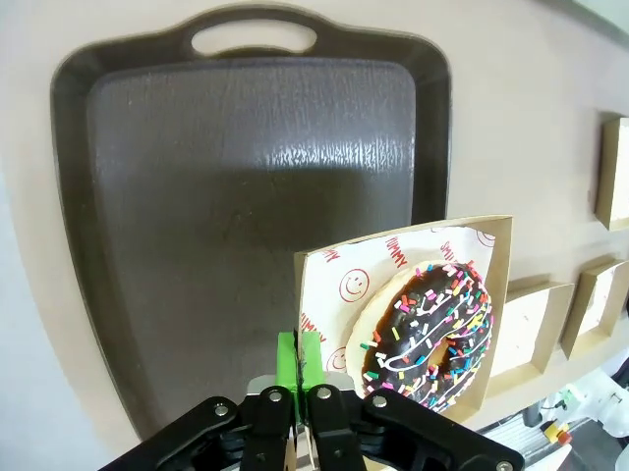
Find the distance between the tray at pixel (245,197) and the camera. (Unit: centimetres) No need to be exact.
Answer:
It's about 26 cm away.
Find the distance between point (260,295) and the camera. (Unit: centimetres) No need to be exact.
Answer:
It's about 29 cm away.
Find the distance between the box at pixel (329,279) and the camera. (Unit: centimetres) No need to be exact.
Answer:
It's about 15 cm away.
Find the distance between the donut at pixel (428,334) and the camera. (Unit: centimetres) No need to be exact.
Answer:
It's about 16 cm away.
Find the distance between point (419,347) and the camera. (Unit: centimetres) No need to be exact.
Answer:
It's about 16 cm away.
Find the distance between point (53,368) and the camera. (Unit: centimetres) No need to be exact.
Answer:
It's about 27 cm away.
